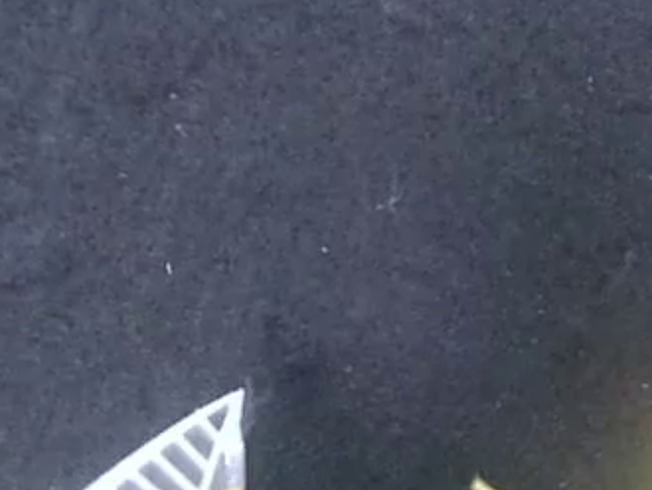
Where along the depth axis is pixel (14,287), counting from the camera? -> 6 inches
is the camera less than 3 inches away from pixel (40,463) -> no
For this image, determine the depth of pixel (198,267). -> 6 inches
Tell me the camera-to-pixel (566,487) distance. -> 6 inches
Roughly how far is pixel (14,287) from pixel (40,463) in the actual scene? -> 1 inch
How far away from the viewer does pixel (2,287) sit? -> 6 inches
